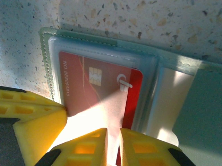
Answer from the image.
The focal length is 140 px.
range to the red plastic credit card @ (97, 86) from gripper tips: 1.4 in
TCP lateral offset to the pale grey-green bifold card holder @ (204, 114): right 1.7 in
vertical aim offset for the pale grey-green bifold card holder @ (204, 114), gripper frame: up 1.2 in
